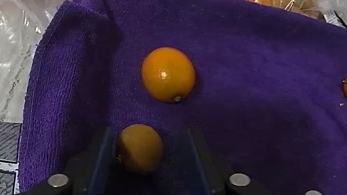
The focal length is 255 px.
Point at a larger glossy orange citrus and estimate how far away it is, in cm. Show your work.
Position in the image: (168, 74)
Opposite edges: (152, 50), (184, 98)
Size in pixels = sqrt((184 - 152)^2 + (98 - 50)^2) = 58 px
True size: about 3.4 cm
Depth = focal length * true size / size in pixels = 255 * 3.4 / 58 = 14.9 cm
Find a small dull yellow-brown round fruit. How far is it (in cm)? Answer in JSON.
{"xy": [140, 149], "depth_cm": 11.7}
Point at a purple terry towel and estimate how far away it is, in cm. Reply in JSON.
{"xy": [256, 45], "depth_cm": 21.7}
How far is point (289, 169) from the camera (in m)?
0.140
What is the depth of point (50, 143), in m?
0.099
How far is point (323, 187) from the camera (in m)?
0.133
